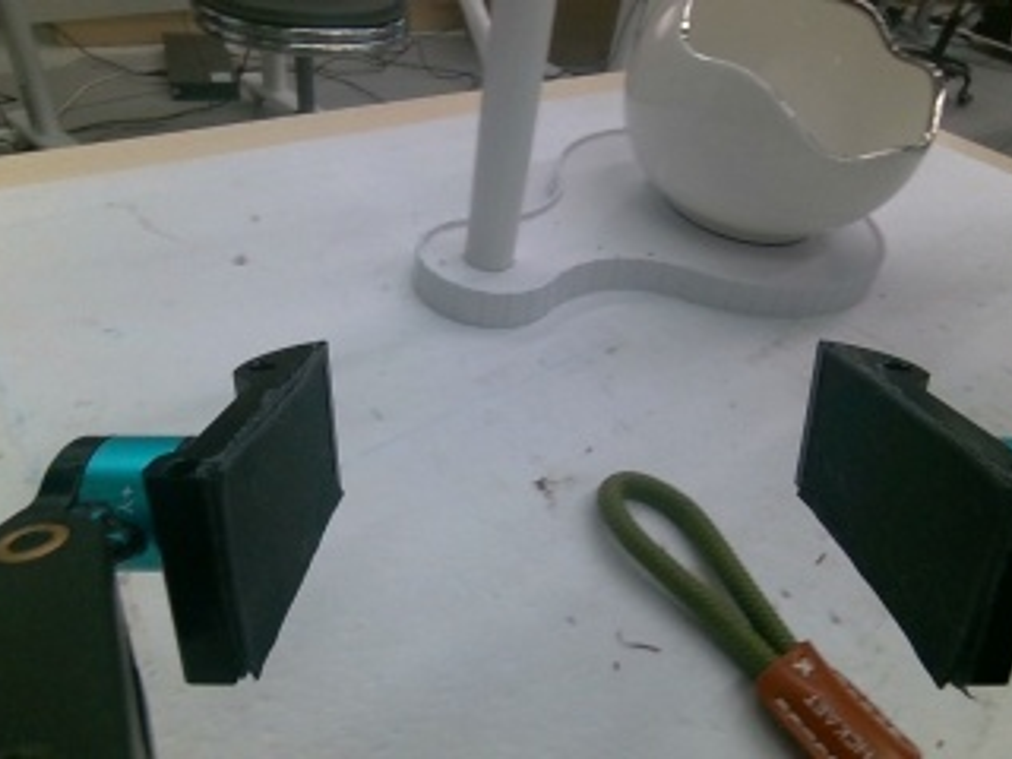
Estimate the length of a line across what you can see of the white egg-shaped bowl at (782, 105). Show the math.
Real span ≈ 13.5 cm
Edges: (627, 121), (937, 121)
Apparent span = 937 − 627 = 310 px
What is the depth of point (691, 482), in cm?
21.9
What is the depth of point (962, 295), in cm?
34.5
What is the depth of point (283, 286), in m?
0.267
